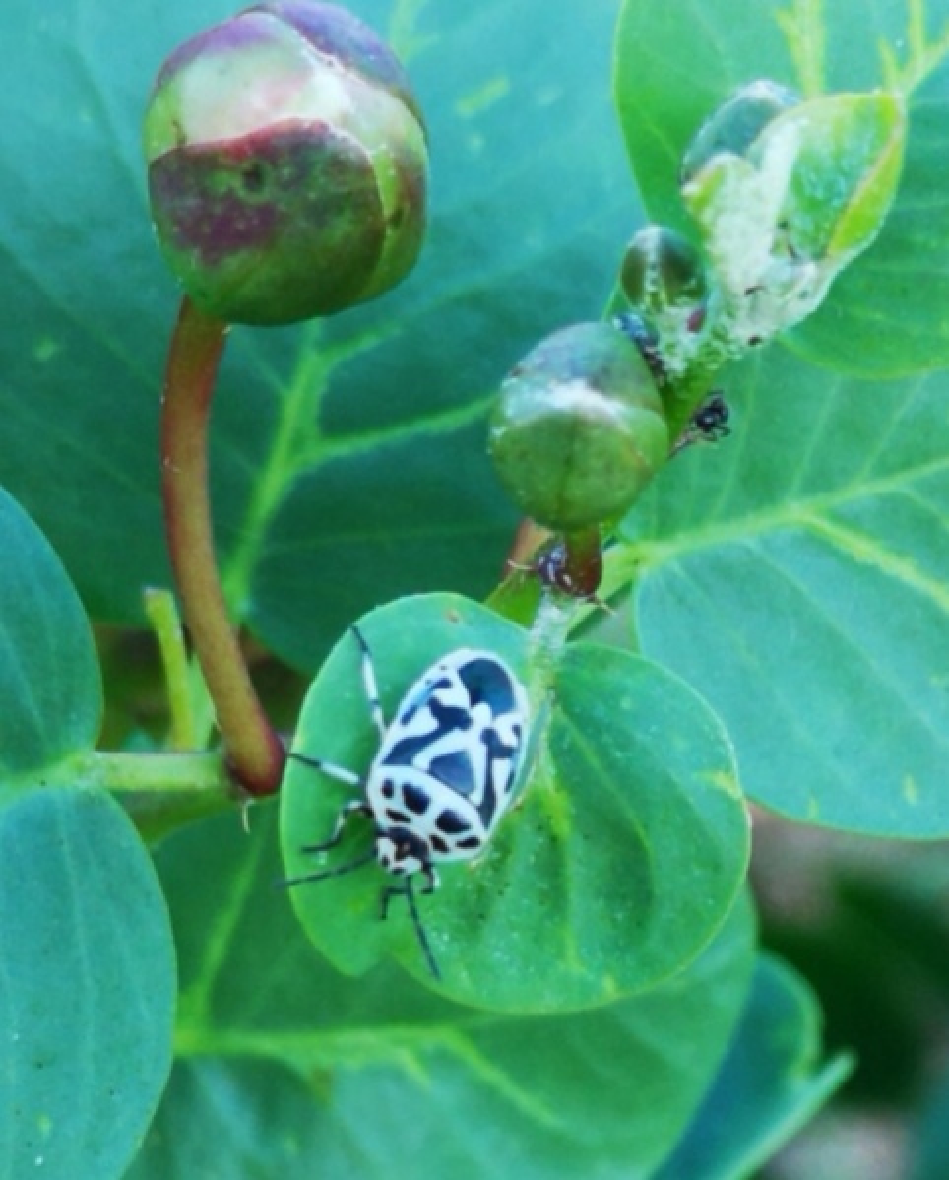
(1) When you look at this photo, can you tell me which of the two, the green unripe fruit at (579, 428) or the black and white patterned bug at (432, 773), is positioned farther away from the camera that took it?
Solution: It's the black and white patterned bug.
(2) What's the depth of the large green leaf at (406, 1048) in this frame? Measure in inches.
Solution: The large green leaf at (406, 1048) sits about 5.1 in away.
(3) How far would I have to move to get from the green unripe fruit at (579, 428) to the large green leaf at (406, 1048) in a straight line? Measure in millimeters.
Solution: Approximately 48 mm.
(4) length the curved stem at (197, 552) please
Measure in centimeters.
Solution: That's around 1.8 cm.
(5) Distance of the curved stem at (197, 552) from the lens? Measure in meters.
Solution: Close to 0.103 m.
